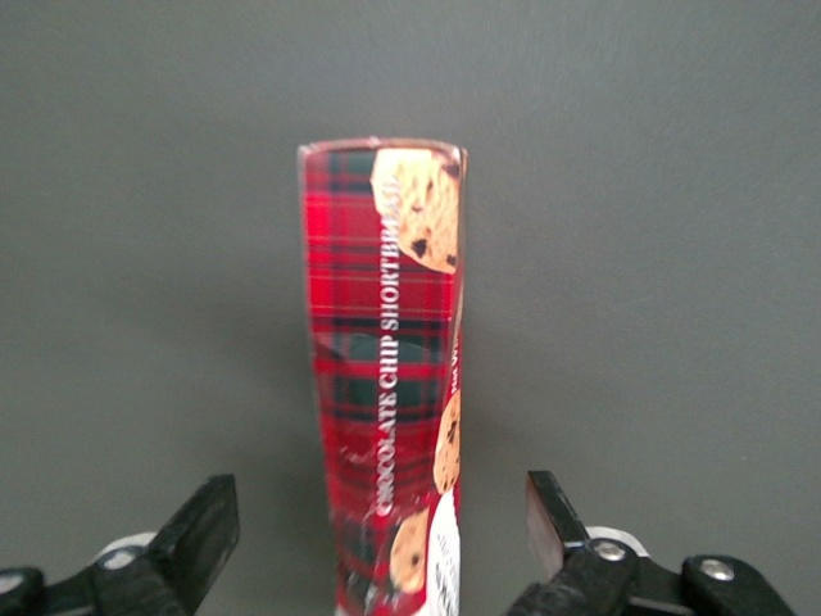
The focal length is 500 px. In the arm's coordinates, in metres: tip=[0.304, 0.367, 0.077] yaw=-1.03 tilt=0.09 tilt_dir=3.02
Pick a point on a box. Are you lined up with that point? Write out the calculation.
Box: pixel (385, 334)
Going straight down, the gripper lands at: (377, 471)
Gap right in the image: about 0.004 m
Gap up in the image: about 0.047 m
Image right, in the arm's axes = (cos(yaw), sin(yaw)) = (cos(-1.03), sin(-1.03)) = (0.515, -0.857)
Image up, in the arm's axes = (-sin(yaw), cos(yaw)) = (0.857, 0.515)
Move = gap right * image right + gap up * image up = 0.004 * (0.515, -0.857) + 0.047 * (0.857, 0.515) = (0.042, 0.021) m
Goal = tip + move = (0.304, 0.367) + (0.042, 0.021) = (0.346, 0.388) m
Length of the move = sqrt(0.042^2 + 0.021^2) = 0.047 m
Lined up (within 0.02 m)? 0.047 >= 0.02, so no
